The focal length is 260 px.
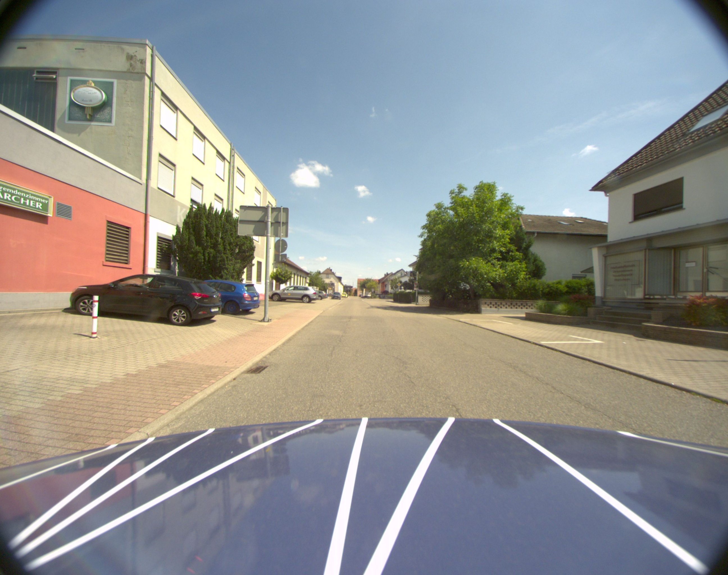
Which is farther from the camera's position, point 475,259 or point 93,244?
point 475,259

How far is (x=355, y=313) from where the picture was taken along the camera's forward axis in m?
15.9

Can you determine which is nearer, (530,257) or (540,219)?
(530,257)

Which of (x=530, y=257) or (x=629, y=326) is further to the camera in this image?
(x=530, y=257)

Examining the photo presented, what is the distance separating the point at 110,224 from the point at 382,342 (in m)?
11.0

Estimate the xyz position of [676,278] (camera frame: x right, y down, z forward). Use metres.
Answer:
(13.45, -0.49, 11.06)

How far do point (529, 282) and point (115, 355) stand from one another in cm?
2061

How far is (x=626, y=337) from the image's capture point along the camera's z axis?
841cm

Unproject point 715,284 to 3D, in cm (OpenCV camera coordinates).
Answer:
(1359, -22, 992)

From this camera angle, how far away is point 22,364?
428 cm

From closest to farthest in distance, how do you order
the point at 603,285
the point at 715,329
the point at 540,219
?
the point at 715,329, the point at 603,285, the point at 540,219

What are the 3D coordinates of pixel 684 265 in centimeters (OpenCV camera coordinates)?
(1351, -107, 1083)

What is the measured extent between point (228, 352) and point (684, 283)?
17.6 metres

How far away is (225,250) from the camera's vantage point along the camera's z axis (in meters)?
12.7

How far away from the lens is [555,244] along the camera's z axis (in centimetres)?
2068

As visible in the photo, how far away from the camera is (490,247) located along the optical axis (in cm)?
1798

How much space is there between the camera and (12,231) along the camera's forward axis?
6.86 m

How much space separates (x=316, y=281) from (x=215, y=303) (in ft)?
173

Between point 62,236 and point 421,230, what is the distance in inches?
818

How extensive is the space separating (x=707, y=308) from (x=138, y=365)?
13.7 m

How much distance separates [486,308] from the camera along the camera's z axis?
56.0 feet

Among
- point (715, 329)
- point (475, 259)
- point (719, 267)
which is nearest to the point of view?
point (715, 329)

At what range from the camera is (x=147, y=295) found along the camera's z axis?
766 centimetres
